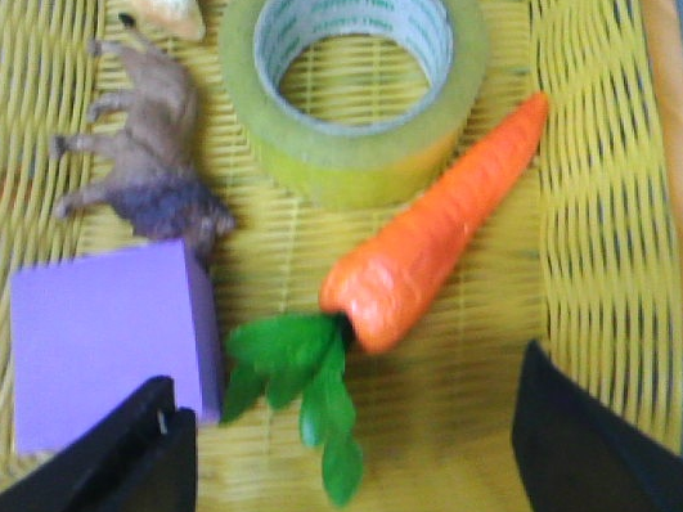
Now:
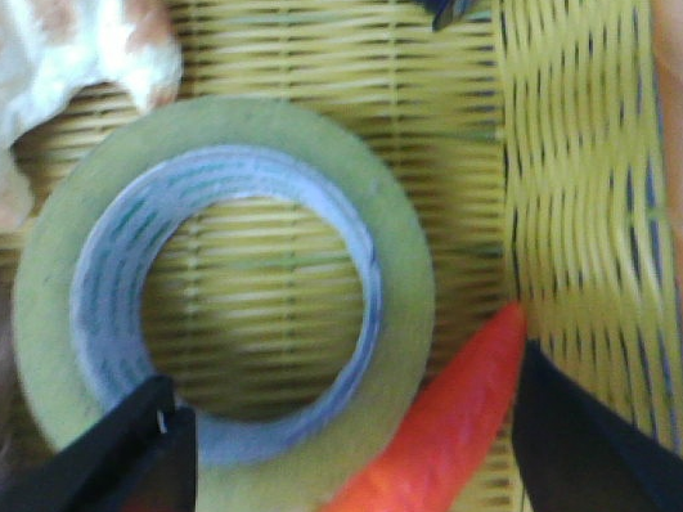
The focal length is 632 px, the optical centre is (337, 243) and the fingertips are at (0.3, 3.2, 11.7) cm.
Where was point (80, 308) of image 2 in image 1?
[259, 47]
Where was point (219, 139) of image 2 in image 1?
out of view
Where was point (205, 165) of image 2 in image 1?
out of view
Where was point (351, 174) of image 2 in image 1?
out of view
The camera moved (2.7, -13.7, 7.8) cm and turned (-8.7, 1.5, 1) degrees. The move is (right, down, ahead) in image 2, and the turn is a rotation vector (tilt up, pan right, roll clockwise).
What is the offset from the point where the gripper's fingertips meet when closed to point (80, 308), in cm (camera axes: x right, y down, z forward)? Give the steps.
Match in image 1: (259, 47)
Lens distortion: small
Without the rotation = (259, 47) rotated by (8.7, -1.5, -1) degrees = (232, -64)
Disparity in y = -64 - 308 = -372 px
Pixels from centre = -64 - 243 = -307 px
Depth = (focal length * move down - pixels from centre * move ahead) / disparity = (632 * (-13.7) - (-307) * 7.8) / (-372) = (-8658.4 - (-2394.6)) / (-372) = -6263.8 / (-372) = 16.8 cm
Right of the camera = (x - centre x) * depth / focal length = (80 - 337) * 16.8 / 632 = -6.8 cm
Down from the camera = (y - centre y) * depth / focal length = (308 - 243) * 16.8 / 632 = 1.7 cm
Offset = (right, down, depth) - fingertips = (-6.8, 1.7, 16.8) - (0.3, 3.2, 11.7) = (-7.1, -1.5, 5.1) cm
Between the fingers? no
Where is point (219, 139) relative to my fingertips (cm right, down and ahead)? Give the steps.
Match in image 1: out of view, so can't triangulate
Depth by eye ≈ 17.6 cm
Right of the camera = (x - centre x) * depth / focal length = (219 - 337) * 17.6 / 632 = -3.3 cm
Down from the camera = (y - centre y) * depth / focal length = (139 - 243) * 17.6 / 632 = -2.9 cm
Offset = (right, down, depth) - fingertips = (-3.3, -2.9, 17.6) - (0.3, 3.2, 11.7) = (-3.6, -6.1, 5.9) cm
Between the fingers? no
